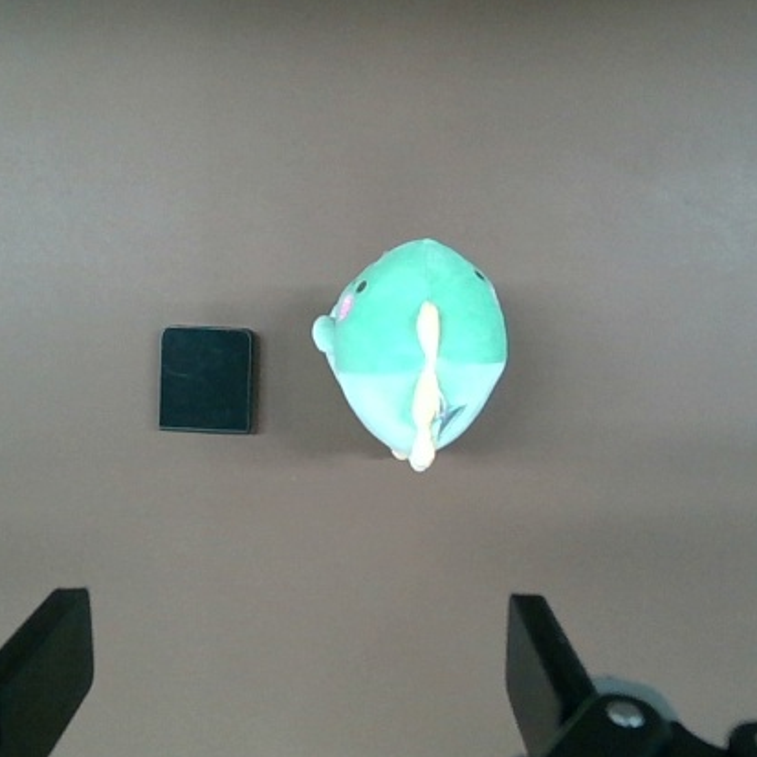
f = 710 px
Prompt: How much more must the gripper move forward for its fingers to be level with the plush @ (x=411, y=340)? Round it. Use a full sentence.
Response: Projected onto the approach axis, the distance from the fingertips to the plush @ (x=411, y=340) comes to 23cm.

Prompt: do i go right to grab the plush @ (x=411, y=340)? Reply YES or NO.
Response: YES.

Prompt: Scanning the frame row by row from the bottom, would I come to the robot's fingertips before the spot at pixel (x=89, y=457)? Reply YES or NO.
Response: YES.

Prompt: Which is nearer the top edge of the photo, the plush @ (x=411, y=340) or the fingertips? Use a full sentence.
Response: The plush @ (x=411, y=340) is nearer the top of the photo than the fingertips.

